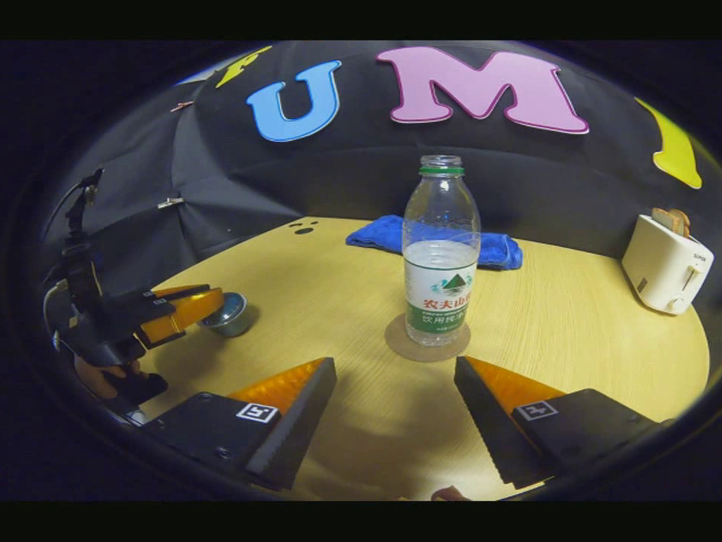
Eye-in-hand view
(1) How far are the surface at [559, 196] and the surface at [398, 200] from each other? Answer in centimetres. Return JSON.
Solution: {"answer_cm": 37.3}
(2) How far are the wooden table @ [573, 331] and the metal teacup @ [233, 321] from each other? Answer in centimetres. Return JSON.
Solution: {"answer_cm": 44.0}
(3) How far are the surface at [284, 406] and the surface at [318, 297] from each other? Answer in centimetres. Return JSON.
Solution: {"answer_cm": 27.4}
(4) How far are the surface at [275, 165] and the surface at [198, 375] from each other? Answer in centimetres. Return JSON.
Solution: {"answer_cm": 65.5}
(5) What margin of depth does the surface at [398, 200] have over the metal teacup @ [233, 321]? Answer in centimetres. Return JSON.
Solution: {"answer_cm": 29.6}
(6) Quick one: depth of the wooden table @ [573, 331]? Answer in centimetres. Return JSON.
Solution: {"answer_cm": 22.2}
